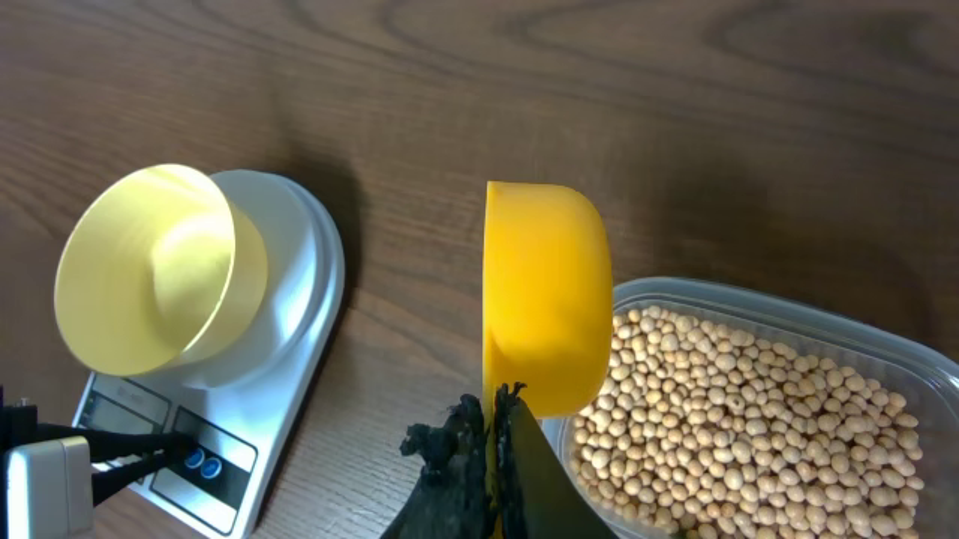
Query: Let's figure out how wide the pale yellow bowl seen at x=161, y=271 is.
Result: About 116 mm across.
